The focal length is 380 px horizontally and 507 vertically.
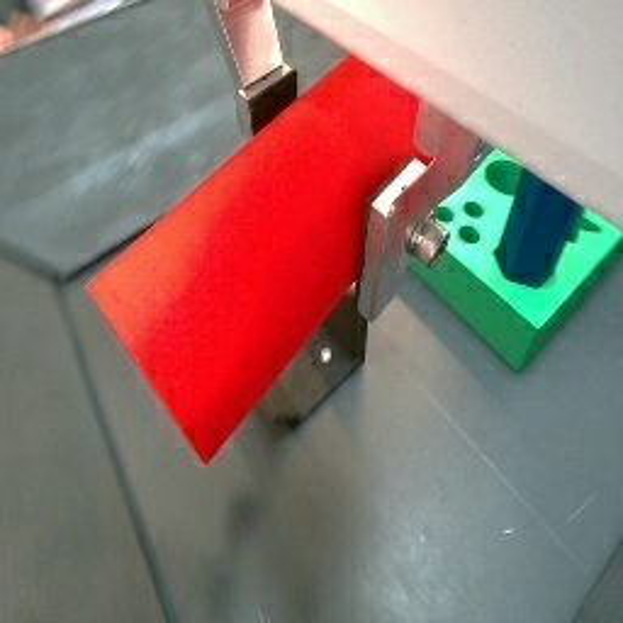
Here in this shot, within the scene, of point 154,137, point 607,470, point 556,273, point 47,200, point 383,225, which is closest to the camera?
point 383,225

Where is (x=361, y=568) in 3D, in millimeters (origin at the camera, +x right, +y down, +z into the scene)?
(42, 143, 279)

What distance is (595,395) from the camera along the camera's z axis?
0.334 metres

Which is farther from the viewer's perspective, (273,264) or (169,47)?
(169,47)

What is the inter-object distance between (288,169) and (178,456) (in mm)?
269

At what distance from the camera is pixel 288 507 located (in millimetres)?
305

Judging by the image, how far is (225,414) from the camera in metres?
0.114

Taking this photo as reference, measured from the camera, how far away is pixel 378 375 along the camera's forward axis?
1.183 ft

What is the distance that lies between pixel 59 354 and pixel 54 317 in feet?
0.160

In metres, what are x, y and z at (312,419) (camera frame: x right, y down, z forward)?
(0.007, 0.073, 0.342)

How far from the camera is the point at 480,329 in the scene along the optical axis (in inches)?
14.55

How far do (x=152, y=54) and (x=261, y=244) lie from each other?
489 mm

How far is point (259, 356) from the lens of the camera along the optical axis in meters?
0.118

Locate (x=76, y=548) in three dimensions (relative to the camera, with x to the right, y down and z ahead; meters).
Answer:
(-0.157, 0.123, 0.260)

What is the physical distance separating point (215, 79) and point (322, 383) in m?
0.369

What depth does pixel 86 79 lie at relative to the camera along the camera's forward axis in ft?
1.536

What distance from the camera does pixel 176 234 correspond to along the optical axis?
113 millimetres

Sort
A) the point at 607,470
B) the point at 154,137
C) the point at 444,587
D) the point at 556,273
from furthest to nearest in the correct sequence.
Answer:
the point at 154,137
the point at 556,273
the point at 607,470
the point at 444,587

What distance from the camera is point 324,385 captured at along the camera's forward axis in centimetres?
35.1

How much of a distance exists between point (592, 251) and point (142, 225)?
0.496 m

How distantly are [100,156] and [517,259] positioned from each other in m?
0.473

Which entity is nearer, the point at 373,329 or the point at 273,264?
the point at 273,264

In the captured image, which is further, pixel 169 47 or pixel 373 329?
pixel 169 47
